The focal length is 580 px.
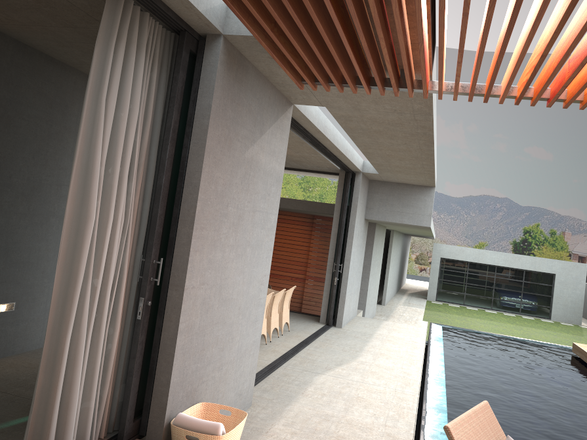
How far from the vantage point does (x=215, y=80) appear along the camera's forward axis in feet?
13.7

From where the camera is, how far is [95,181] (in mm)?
3541

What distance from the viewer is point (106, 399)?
403 centimetres

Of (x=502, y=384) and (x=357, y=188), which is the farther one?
(x=357, y=188)

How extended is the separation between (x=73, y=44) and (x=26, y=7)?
85 centimetres

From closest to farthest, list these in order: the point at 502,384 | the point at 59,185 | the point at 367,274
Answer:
the point at 59,185 → the point at 502,384 → the point at 367,274

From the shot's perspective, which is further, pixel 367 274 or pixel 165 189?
pixel 367 274

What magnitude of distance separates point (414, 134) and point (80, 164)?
4.63 meters

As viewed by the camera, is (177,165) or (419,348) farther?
(419,348)

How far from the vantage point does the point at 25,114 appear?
534 centimetres

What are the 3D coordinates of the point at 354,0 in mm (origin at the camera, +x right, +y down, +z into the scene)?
(308, -1107, 2860)

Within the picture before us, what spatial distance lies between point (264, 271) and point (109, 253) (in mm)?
2471

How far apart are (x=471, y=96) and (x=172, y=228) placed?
2.41 metres

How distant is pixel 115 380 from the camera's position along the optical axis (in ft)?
13.6

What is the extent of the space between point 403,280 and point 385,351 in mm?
25491

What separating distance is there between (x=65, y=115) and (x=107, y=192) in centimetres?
262

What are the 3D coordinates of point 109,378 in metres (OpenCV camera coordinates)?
(-1.25, 1.07, 3.99)

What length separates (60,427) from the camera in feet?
11.7

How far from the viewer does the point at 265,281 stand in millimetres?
6175

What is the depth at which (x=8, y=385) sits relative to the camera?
4.83m

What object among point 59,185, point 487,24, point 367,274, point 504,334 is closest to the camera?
point 487,24

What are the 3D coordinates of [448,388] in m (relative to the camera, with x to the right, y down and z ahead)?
(2.17, 2.36, 8.36)

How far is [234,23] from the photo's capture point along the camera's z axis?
4.16 metres
